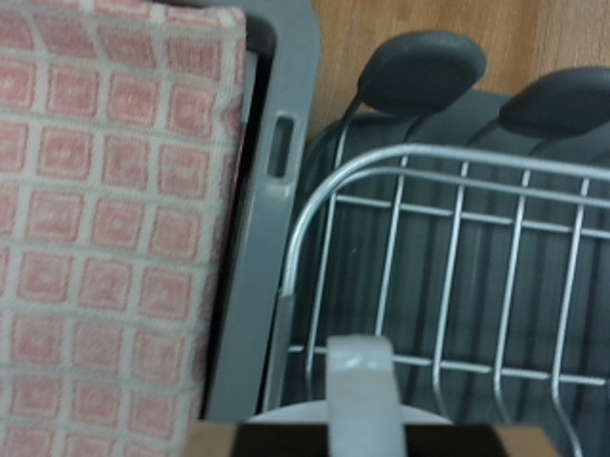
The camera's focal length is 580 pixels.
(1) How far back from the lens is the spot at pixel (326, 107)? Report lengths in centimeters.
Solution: ~32.1 cm
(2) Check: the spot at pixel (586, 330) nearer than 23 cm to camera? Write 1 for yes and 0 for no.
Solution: 0
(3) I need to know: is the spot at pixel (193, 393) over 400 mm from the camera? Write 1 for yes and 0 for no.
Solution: 0
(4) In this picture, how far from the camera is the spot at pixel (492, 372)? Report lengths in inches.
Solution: ~11.3 in
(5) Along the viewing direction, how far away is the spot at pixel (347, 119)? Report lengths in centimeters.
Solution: ~25.5 cm
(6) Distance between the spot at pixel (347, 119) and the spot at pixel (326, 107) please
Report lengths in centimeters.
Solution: ~6.9 cm
